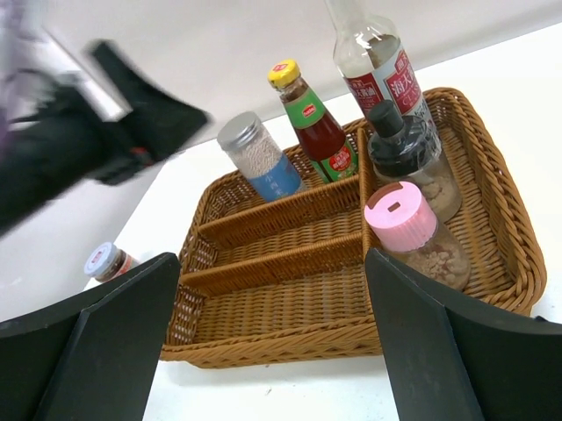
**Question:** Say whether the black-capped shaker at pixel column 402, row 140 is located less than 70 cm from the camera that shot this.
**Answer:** Yes.

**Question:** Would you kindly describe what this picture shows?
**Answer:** A divided wicker tray with several bottles and capped jars sits on a white surface, with two dark gripper fingers in the foreground, a blurry dark robotic-looking object at the left, and another small container outside the tray.

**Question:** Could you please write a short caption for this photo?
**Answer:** A woven tray holds bottles and jars on a white surface.

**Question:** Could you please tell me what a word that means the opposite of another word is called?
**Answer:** It is called an antonym.

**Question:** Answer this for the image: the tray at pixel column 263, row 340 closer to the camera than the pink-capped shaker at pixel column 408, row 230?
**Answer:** No.

